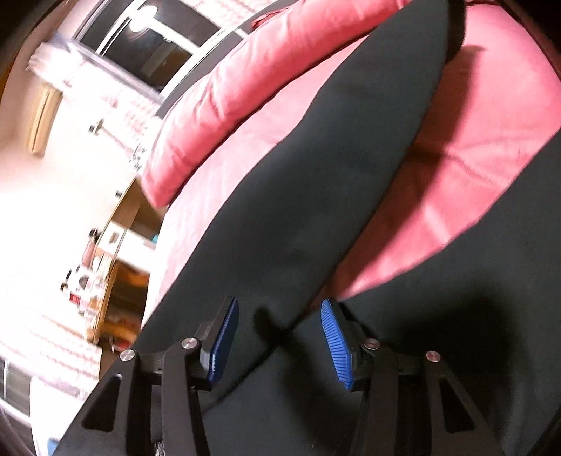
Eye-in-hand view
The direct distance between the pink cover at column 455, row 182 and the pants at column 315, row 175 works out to 10.4 centimeters.
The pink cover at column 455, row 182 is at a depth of 10.9 centimeters.
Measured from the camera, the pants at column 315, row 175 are 12.7 centimeters away.
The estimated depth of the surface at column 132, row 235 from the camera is 141.7 centimeters.
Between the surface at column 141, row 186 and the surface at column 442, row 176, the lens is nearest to the surface at column 442, row 176.
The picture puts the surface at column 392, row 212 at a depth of 14.2 centimeters.
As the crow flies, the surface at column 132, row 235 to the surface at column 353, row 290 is 176.5 centimeters.
